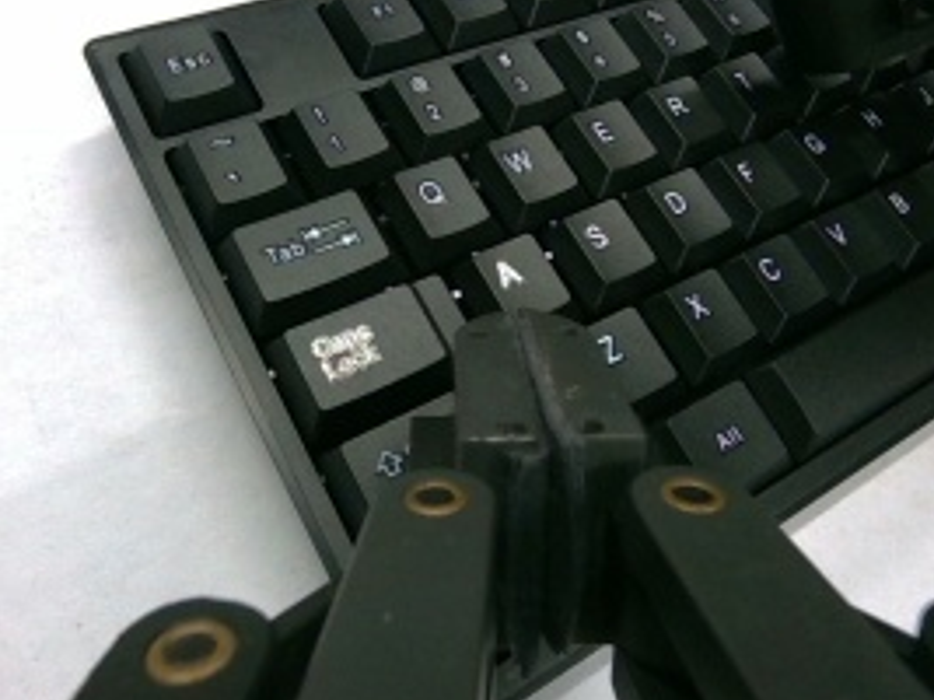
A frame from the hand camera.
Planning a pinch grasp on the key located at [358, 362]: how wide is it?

approx. 18 mm

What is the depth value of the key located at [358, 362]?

approx. 115 mm

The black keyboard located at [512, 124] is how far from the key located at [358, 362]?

approx. 57 mm

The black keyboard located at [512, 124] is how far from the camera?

approx. 143 mm

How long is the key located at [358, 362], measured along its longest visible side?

approx. 25 mm

